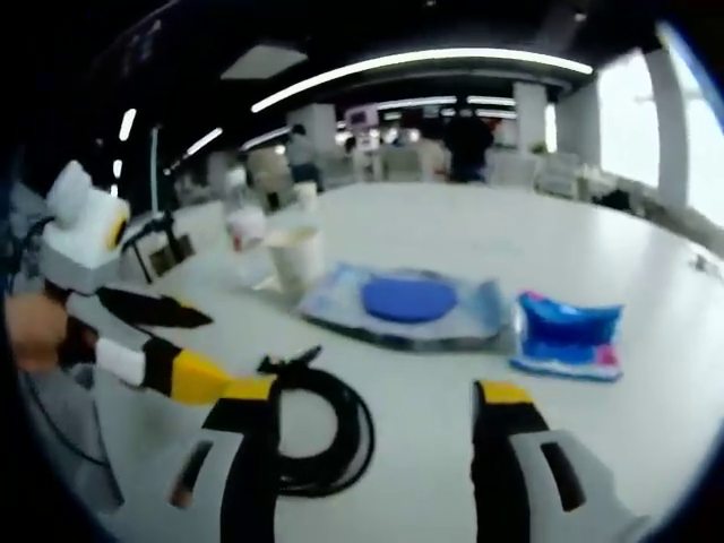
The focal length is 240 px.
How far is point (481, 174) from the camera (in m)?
2.23
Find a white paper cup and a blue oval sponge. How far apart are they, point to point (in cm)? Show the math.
White paper cup: pixel (295, 248), depth ~ 25.1 cm
Blue oval sponge: pixel (390, 299), depth ~ 25.6 cm
Gap across the image ~ 11.7 cm
Depth gap = 25.6 - 25.1 = 0.5 cm
Straight-line distance = sqrt(gap across the image**2 + depth gap**2) = sqrt(11.7**2 + 0.5**2) = 11.7 cm
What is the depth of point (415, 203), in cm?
66.1
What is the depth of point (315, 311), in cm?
25.2
